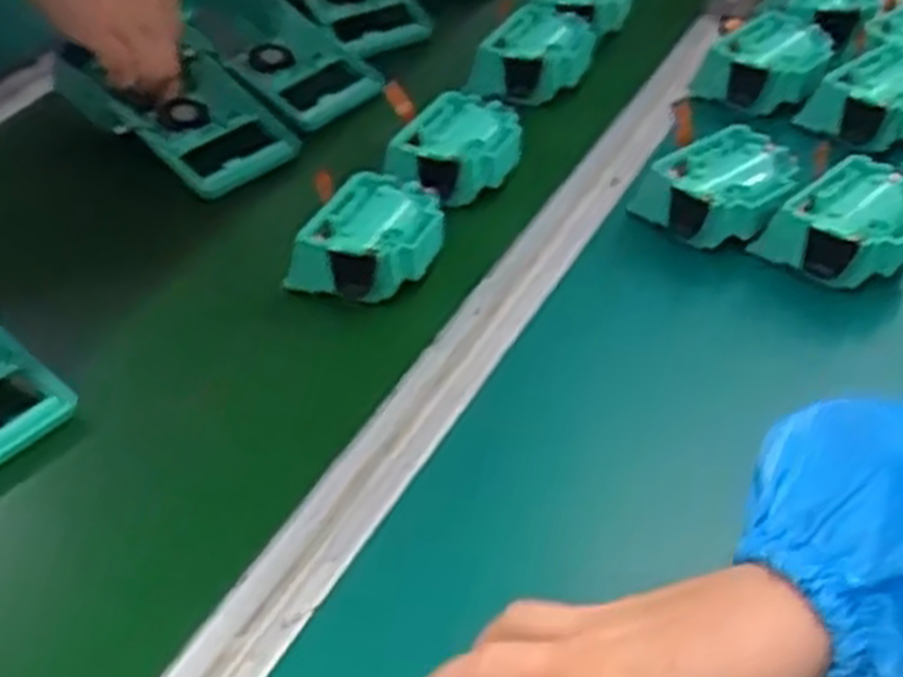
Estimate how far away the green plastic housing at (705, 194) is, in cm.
61.9
